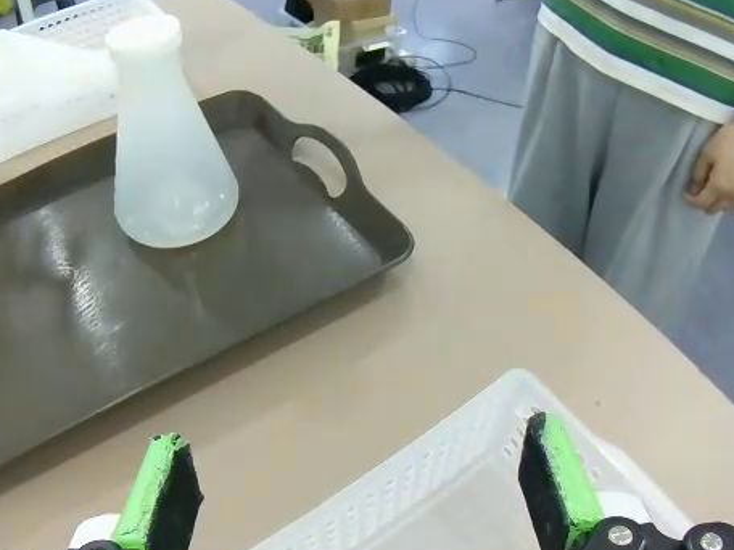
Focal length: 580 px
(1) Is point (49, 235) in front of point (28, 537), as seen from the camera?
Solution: nope
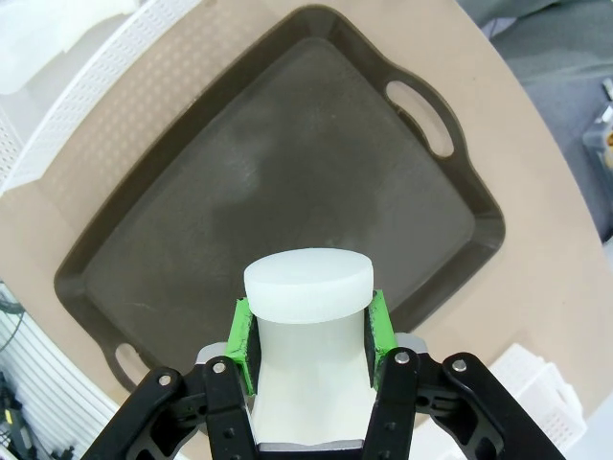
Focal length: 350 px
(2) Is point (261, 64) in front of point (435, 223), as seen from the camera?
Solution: yep
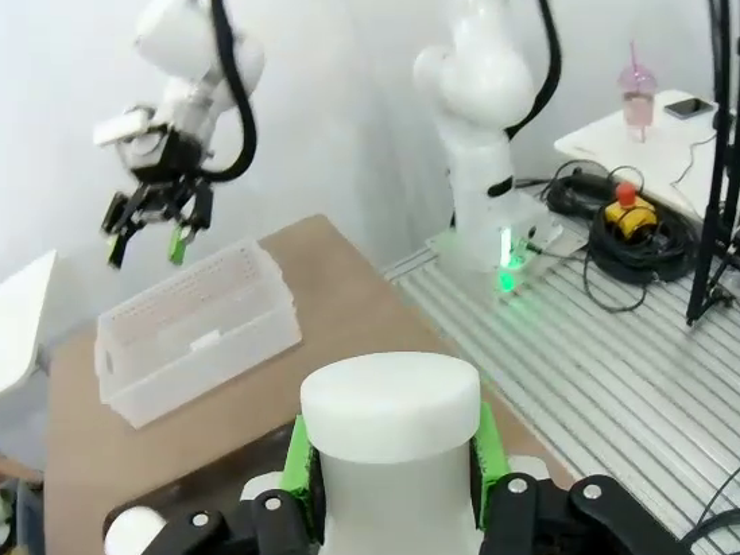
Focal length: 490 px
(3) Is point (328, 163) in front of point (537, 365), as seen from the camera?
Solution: nope
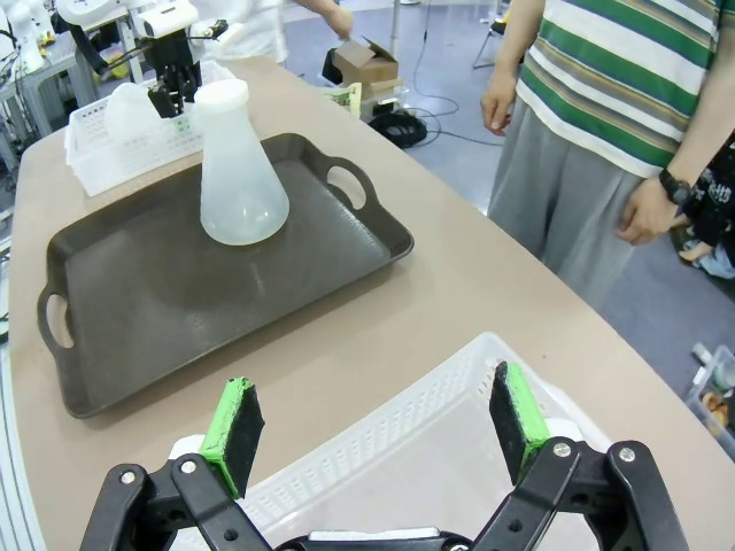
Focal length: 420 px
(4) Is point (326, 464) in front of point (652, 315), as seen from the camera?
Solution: yep
